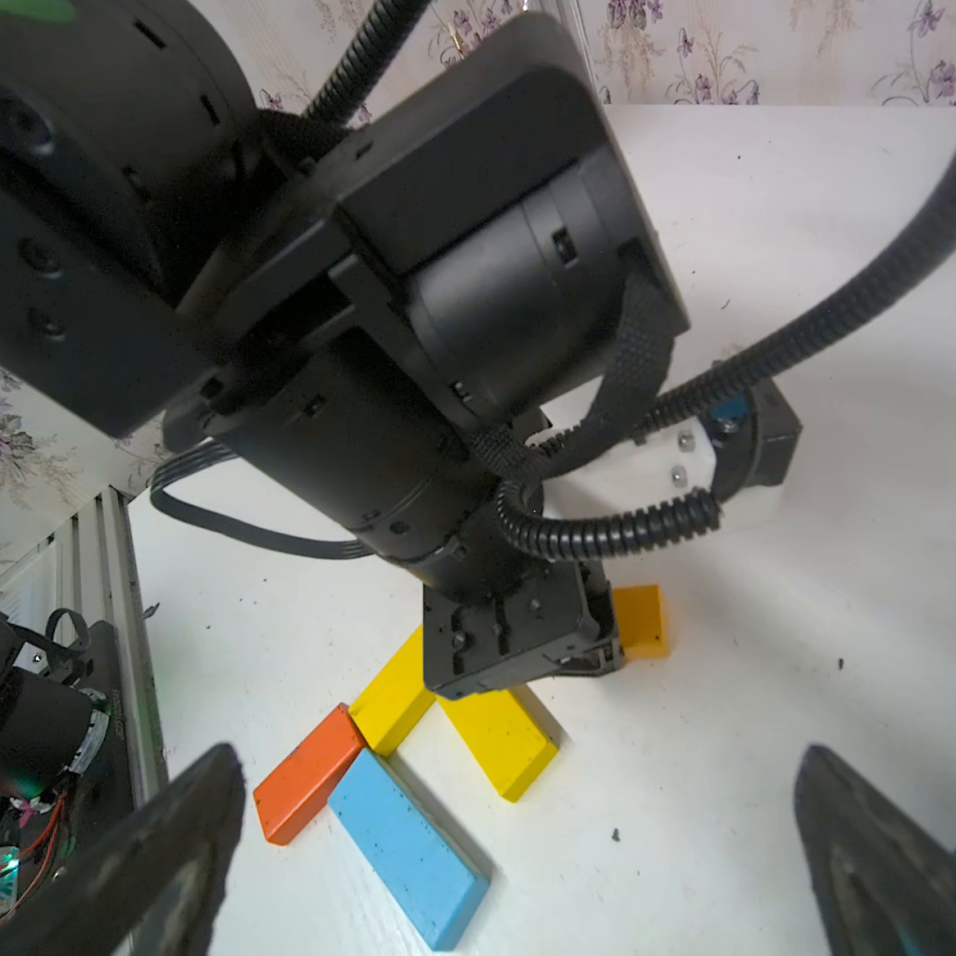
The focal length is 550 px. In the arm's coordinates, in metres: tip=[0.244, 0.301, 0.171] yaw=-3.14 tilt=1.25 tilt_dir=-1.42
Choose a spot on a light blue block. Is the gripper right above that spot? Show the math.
Light blue block: pixel (434, 879)
Spot straight below the gripper: (680, 907)
Gap right in the image ~ -0.098 m
Gap up in the image ~ 0.011 m
Image right, in the arm's axes = (cos(yaw), sin(yaw)) = (cos(-3.14), sin(-3.14)) = (-1.000, -0.002)
Image up, in the arm's axes = (-sin(yaw), cos(yaw)) = (0.002, -1.000)
Move = gap right * image right + gap up * image up = -0.098 * (-1.000, -0.002) + 0.011 * (0.002, -1.000) = (0.098, -0.011) m
New position = tip + move = (0.244, 0.301) + (0.098, -0.011) = (0.342, 0.290) m
Distance to move = sqrt(0.098**2 + (-0.011)**2) = 0.099 m
Lined up (within 0.02 m)? 0.099 >= 0.02, so no
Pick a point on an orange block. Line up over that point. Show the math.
Orange block: pixel (292, 794)
Spot straight below the gripper: (680, 907)
Gap right in the image ~ -0.184 m
Gap up in the image ~ 0.048 m
Image right, in the arm's axes = (cos(yaw), sin(yaw)) = (cos(-3.14), sin(-3.14)) = (-1.000, -0.002)
Image up, in the arm's axes = (-sin(yaw), cos(yaw)) = (0.002, -1.000)
Move = gap right * image right + gap up * image up = -0.184 * (-1.000, -0.002) + 0.048 * (0.002, -1.000) = (0.184, -0.048) m
New position = tip + move = (0.244, 0.301) + (0.184, -0.048) = (0.428, 0.253) m
Distance to move = sqrt(0.184**2 + (-0.048)**2) = 0.190 m
Lined up before the move (within 0.02 m)? 0.190 >= 0.02, so no
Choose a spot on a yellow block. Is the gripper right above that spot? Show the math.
Yellow block: pixel (390, 707)
Spot straight below the gripper: (680, 907)
Gap right in the image ~ -0.131 m
Gap up in the image ~ 0.081 m
Image right, in the arm's axes = (cos(yaw), sin(yaw)) = (cos(-3.14), sin(-3.14)) = (-1.000, -0.002)
Image up, in the arm's axes = (-sin(yaw), cos(yaw)) = (0.002, -1.000)
Move = gap right * image right + gap up * image up = -0.131 * (-1.000, -0.002) + 0.081 * (0.002, -1.000) = (0.131, -0.081) m
New position = tip + move = (0.244, 0.301) + (0.131, -0.081) = (0.375, 0.220) m
Distance to move = sqrt(0.131**2 + (-0.081)**2) = 0.154 m
Lined up (within 0.02 m)? 0.154 >= 0.02, so no
